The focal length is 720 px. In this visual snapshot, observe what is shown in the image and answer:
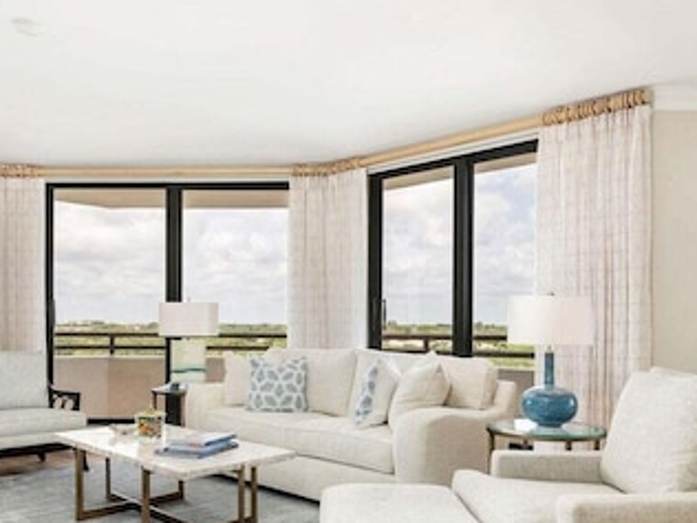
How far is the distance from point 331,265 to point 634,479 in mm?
3825

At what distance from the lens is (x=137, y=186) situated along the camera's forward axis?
21.2ft

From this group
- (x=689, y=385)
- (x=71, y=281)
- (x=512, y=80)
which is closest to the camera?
(x=689, y=385)

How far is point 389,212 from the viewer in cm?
615

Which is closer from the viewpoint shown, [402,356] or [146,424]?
[146,424]

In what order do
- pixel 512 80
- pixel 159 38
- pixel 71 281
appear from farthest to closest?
1. pixel 71 281
2. pixel 512 80
3. pixel 159 38

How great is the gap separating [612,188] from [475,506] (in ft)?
8.27

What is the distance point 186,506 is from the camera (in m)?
4.08

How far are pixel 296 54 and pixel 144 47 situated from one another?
0.75 meters

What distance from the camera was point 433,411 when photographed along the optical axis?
388cm

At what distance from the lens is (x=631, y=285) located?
430cm

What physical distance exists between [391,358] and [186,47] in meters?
2.42

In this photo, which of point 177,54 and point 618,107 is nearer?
point 177,54

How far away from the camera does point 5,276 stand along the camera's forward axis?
610 centimetres

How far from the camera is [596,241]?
449cm

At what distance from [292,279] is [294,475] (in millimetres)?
2216

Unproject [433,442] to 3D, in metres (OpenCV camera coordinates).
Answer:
(0.45, 0.96, 3.74)

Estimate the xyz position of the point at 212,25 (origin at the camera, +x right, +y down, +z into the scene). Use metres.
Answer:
(-0.62, -1.06, 3.39)

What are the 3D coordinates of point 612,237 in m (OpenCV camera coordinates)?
(1.60, -0.14, 4.44)

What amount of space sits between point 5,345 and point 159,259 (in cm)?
151

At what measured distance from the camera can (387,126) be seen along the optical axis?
518 centimetres

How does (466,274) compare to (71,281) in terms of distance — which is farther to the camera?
(71,281)

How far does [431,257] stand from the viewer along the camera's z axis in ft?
19.0
